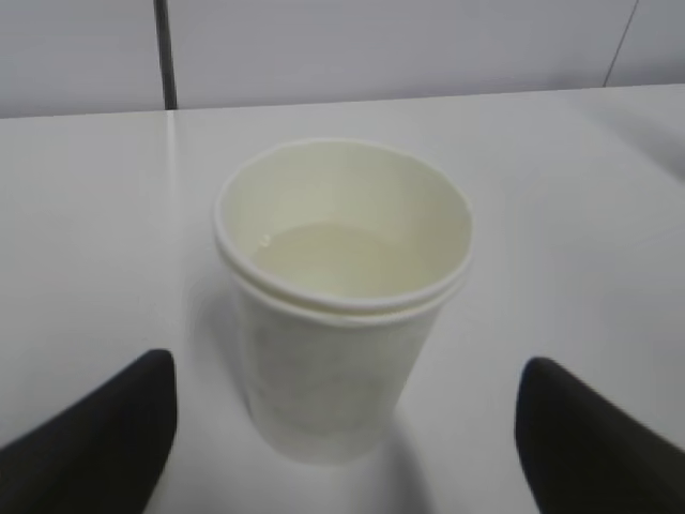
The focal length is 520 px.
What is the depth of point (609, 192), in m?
0.327
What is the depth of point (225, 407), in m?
0.180
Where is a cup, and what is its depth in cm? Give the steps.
Location: (369, 202)
Edges: (326, 139), (384, 431)
Apparent span = sqrt((384 - 326)^2 + (431 - 139)^2) = 298 px
Real span: about 9.8 cm
Distance from the camera = focal length * real span / apparent span = 520 * 9.8 / 298 = 17.1 cm
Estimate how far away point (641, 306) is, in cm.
24.4
